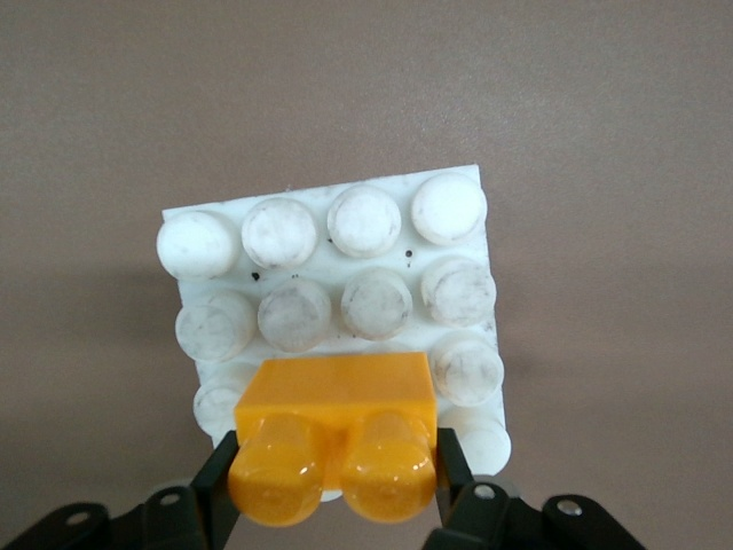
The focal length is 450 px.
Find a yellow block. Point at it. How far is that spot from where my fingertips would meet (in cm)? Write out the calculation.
Where the fingertips would meet: pixel (342, 447), depth: about 16.4 cm
Yellow block: pixel (345, 423), depth: about 13.6 cm
Forward = object depth - fingertip depth = 13.6 - 16.4 = -2.8 cm
Right of the fingertips: about 0.3 cm
Down from the fingertips: about -1.8 cm
Total distance = sqrt(forward^2 + right^2 + down^2) = sqrt((-2.8)^2 + 0.3^2 + (-1.8)^2) = 3.3 cm
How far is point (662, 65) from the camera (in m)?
0.175
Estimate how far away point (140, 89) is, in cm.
17.2
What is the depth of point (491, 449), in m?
0.171
